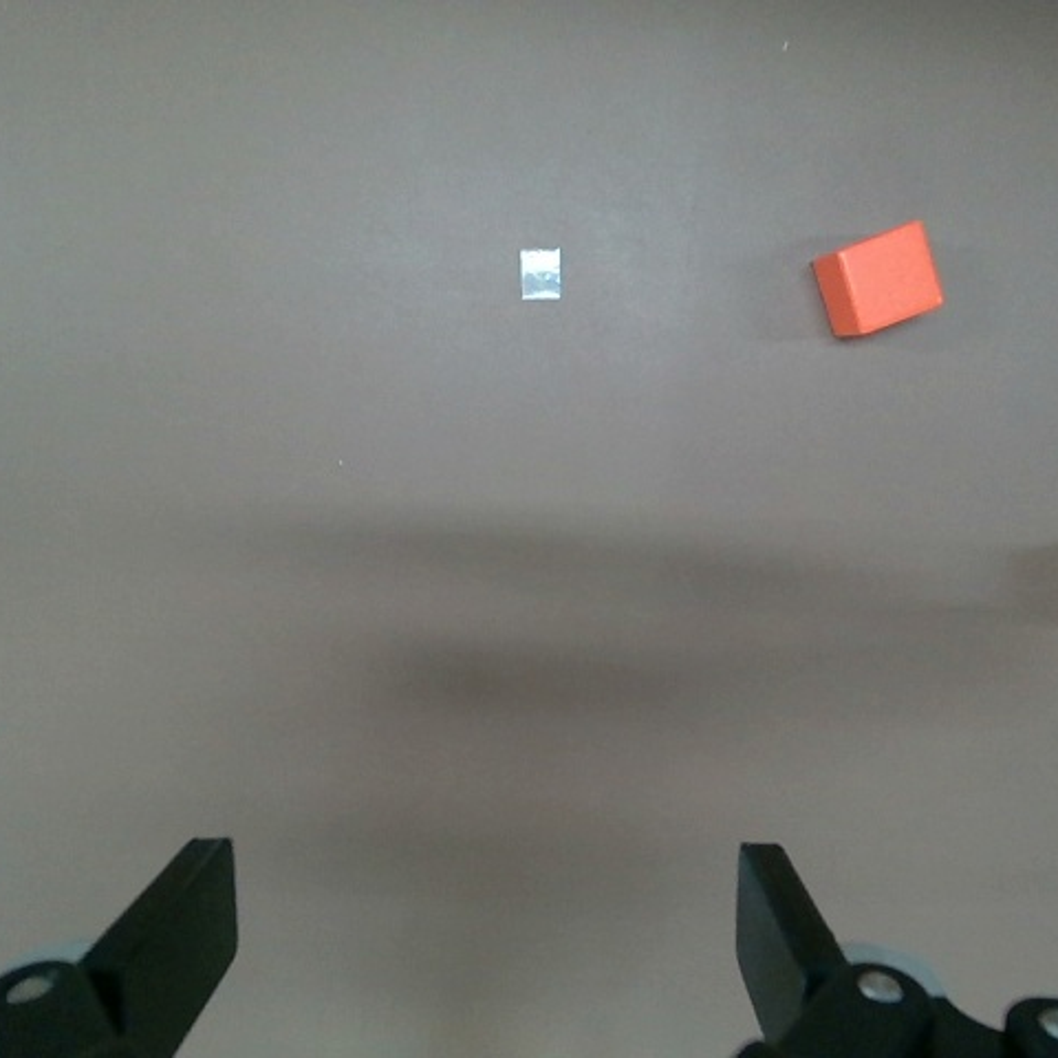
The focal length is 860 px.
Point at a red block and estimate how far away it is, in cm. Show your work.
Location: (880, 285)
Endpoints: (864, 241), (894, 322)
Size in pixels = √((894 - 864)² + (322 - 241)²) = 86 px
Actual size ≈ 4.8 cm
Depth = focal length × actual size / size in pixels = 860 × 4.8 / 86 = 48.0 cm
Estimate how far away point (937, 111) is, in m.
0.505
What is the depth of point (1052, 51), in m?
0.498
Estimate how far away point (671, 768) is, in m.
0.588
